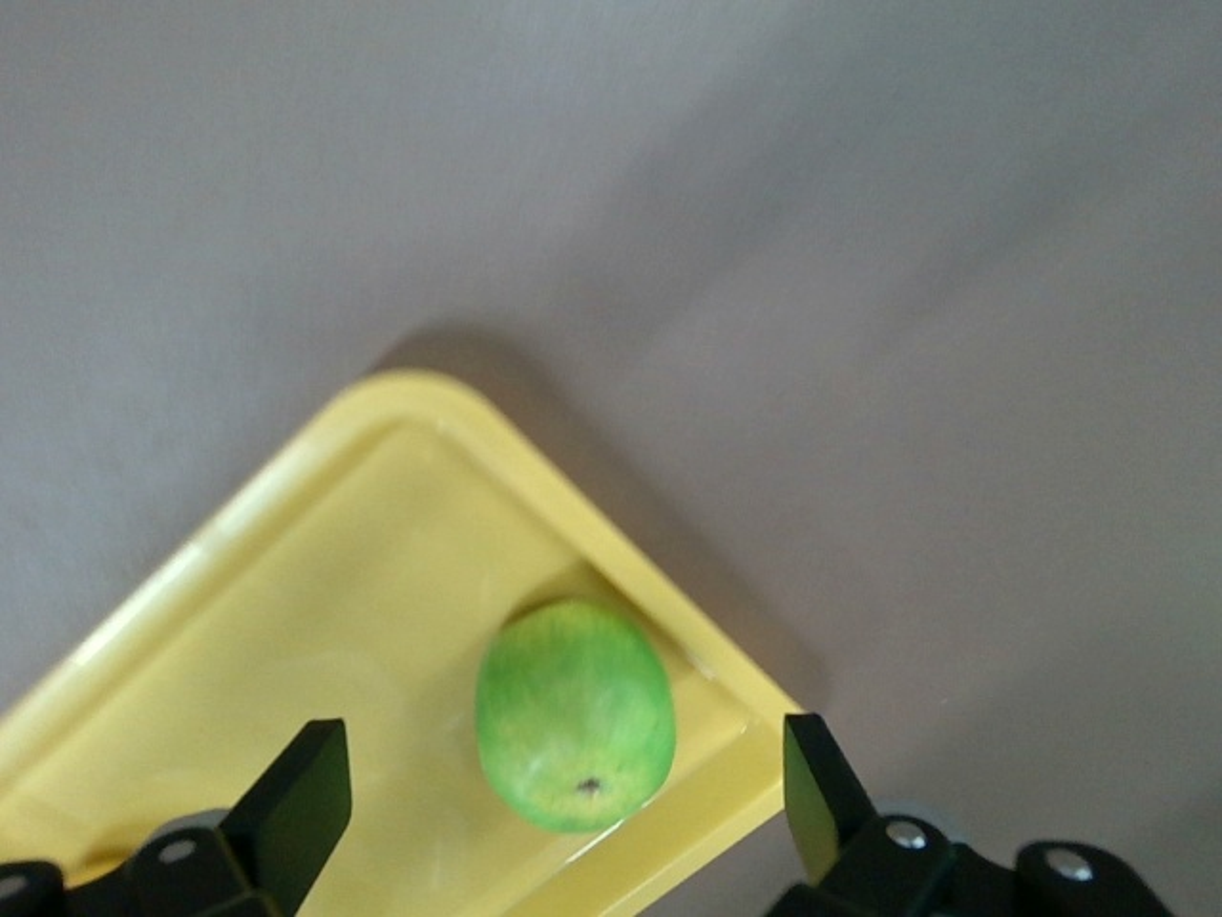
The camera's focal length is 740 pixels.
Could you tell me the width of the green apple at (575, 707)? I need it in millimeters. 72 mm.
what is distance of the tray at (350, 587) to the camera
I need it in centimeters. 29.3 cm.
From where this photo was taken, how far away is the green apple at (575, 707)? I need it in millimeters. 256 mm.
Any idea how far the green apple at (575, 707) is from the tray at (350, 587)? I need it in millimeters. 105 mm.
